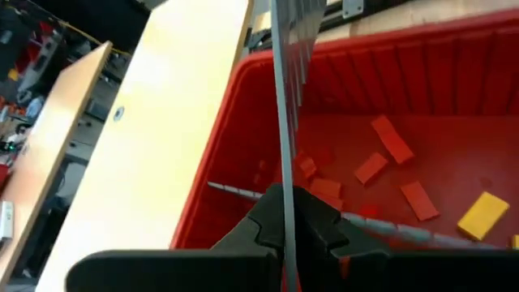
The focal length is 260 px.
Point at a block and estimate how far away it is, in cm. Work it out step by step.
Location: (489, 208)
Edge pixels: (467, 233), (497, 198)
Size in pixels = sqrt((497 - 467)^2 + (233 - 198)^2) = 46 px
Physical size ≈ 5.9 cm
Depth = focal length * physical size / size in pixels = 260 * 5.9 / 46 = 33.3 cm
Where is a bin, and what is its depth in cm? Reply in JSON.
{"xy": [430, 74], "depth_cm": 35.6}
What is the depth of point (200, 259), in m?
0.035
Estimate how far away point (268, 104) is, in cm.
55.1
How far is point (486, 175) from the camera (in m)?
0.380
